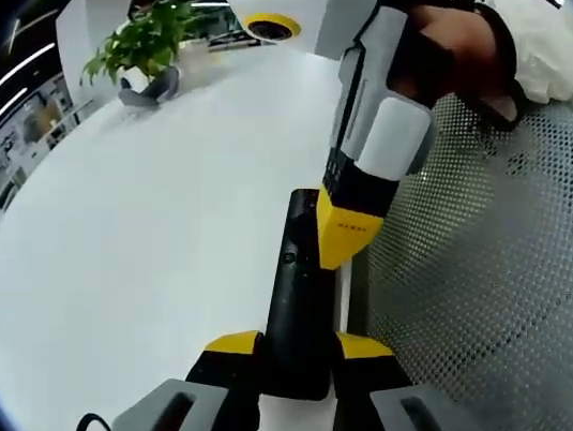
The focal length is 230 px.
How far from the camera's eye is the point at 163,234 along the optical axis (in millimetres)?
182

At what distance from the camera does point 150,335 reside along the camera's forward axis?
0.403 feet

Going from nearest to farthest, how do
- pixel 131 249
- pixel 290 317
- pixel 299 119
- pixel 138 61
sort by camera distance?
pixel 290 317 < pixel 131 249 < pixel 299 119 < pixel 138 61

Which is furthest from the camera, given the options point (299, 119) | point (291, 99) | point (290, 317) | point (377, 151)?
point (291, 99)

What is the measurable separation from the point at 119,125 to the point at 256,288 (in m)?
0.544

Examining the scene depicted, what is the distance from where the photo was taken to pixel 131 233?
18.6 centimetres

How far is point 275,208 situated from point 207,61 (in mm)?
581

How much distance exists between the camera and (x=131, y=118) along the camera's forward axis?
42.8cm

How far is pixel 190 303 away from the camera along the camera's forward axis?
13.9 cm

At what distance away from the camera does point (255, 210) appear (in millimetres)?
191

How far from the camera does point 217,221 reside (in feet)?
0.613

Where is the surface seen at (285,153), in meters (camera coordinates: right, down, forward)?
(-0.002, -0.068, 0.244)

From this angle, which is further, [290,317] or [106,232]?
[106,232]

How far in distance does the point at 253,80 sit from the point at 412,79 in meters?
0.506

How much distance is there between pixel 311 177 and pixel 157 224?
0.154 meters

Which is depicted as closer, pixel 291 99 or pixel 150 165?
pixel 150 165

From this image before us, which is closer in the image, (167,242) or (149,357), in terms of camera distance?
(149,357)

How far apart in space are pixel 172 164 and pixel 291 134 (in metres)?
0.155

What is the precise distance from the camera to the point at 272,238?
17.1 cm

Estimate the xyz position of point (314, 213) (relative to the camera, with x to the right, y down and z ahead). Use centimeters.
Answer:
(1.9, -0.1, 15.7)

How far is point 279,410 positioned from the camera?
91mm

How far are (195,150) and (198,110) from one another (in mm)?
157

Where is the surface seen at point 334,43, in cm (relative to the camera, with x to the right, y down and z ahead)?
(2.5, -9.5, 9.7)
